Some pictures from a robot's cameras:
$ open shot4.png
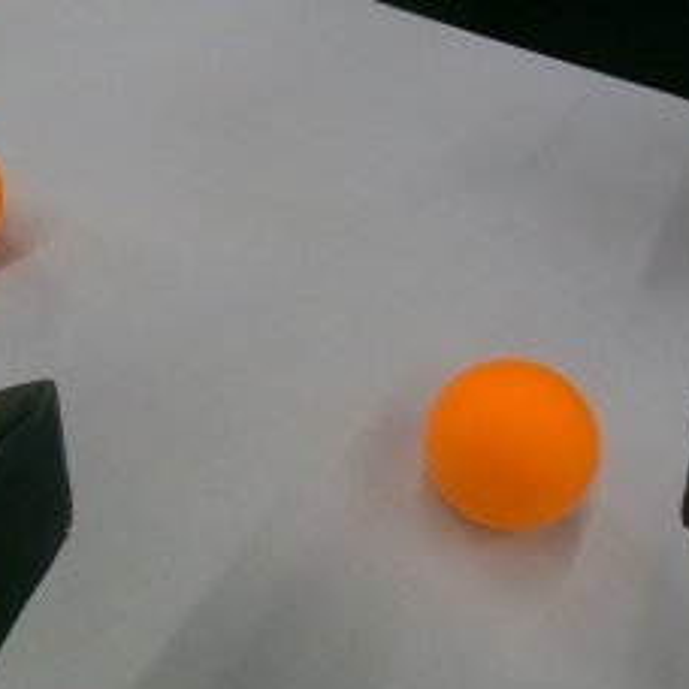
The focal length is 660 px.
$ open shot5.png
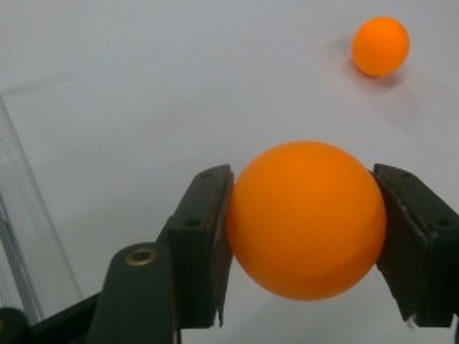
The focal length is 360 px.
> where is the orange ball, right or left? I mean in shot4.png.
Right
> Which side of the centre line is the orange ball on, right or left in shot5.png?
Right
